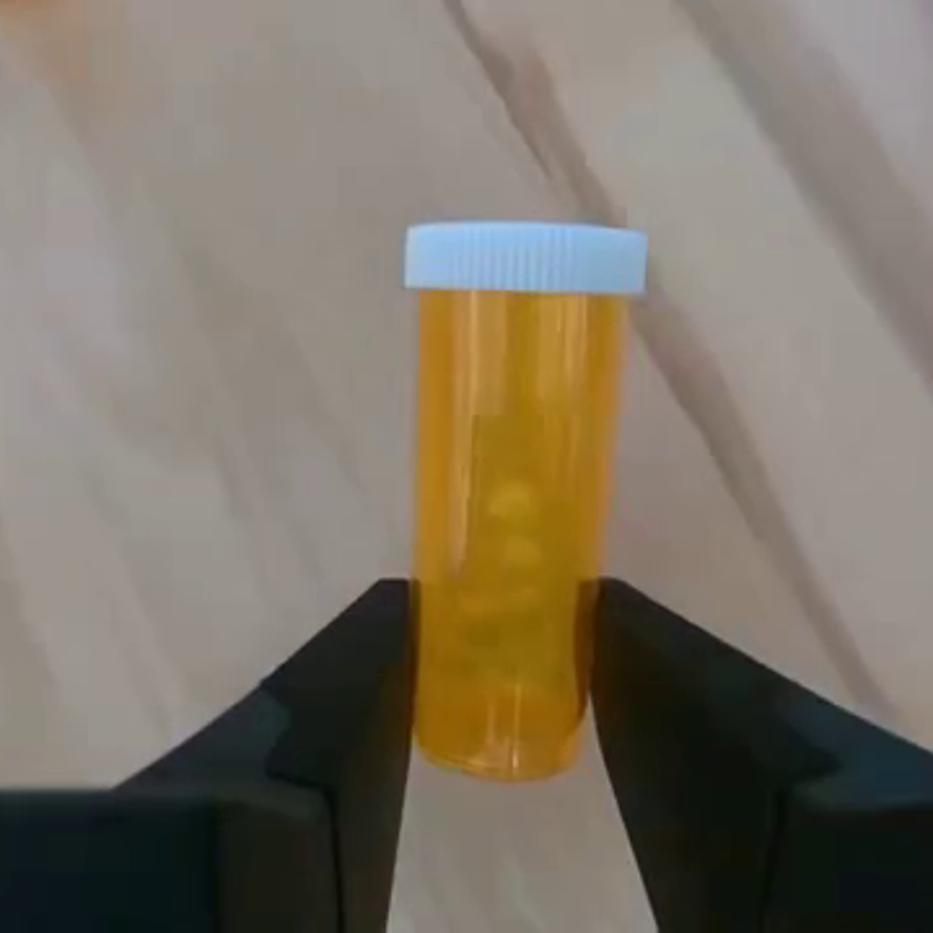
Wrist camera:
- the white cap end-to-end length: 2.6 centimeters
